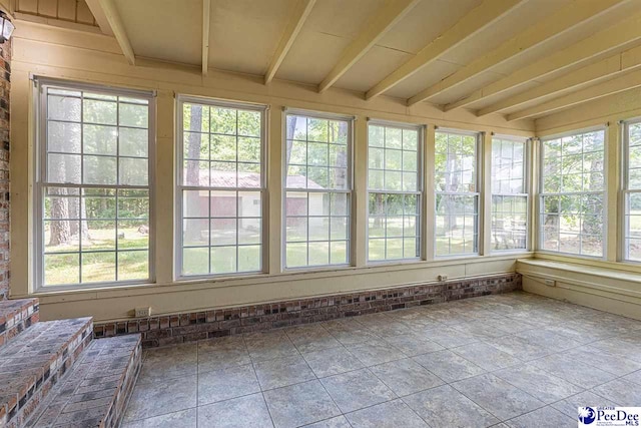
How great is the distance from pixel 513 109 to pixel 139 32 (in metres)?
5.00

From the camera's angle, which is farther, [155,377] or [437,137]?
[437,137]

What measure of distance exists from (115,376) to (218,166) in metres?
2.12

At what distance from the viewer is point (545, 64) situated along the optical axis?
3.10 metres

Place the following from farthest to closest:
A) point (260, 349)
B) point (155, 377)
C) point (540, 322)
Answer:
point (540, 322)
point (260, 349)
point (155, 377)

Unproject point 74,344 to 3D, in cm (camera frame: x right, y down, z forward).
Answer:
(-185, 98, 220)

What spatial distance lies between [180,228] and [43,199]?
46.5 inches

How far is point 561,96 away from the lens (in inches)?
163

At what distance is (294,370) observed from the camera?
98.9 inches

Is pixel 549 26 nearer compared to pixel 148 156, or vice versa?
pixel 549 26

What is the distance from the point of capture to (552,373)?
7.98 ft

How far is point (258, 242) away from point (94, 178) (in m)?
1.74

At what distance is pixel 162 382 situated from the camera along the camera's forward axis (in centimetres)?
234

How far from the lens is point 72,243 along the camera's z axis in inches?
110

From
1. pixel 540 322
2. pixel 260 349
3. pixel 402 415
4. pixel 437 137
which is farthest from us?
pixel 437 137

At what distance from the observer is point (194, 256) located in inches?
127

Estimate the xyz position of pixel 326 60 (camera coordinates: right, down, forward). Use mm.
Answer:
(58, -1625, 3104)

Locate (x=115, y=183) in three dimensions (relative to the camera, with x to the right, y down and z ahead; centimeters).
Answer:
(-204, -30, 292)

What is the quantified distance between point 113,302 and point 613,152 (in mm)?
6509

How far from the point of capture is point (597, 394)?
215 cm

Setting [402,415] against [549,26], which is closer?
[402,415]

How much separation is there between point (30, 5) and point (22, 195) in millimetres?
1670

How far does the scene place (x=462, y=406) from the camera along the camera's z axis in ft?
6.68
